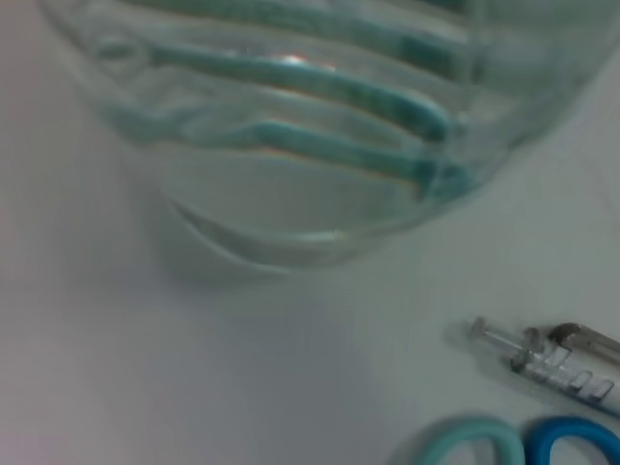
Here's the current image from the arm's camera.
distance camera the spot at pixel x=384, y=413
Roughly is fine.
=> Roughly 0.19 m.
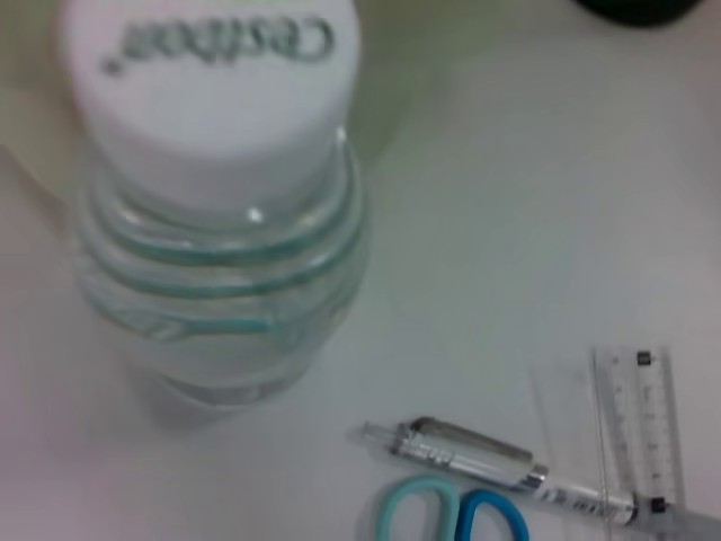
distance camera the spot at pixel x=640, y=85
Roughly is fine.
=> Roughly 0.30 m.
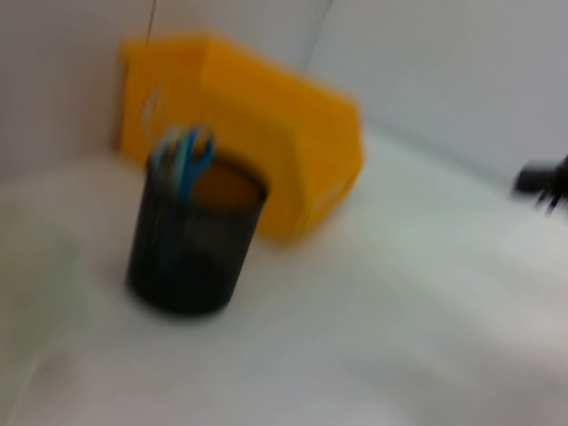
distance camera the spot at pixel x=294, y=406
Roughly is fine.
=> Roughly 0.34 m.
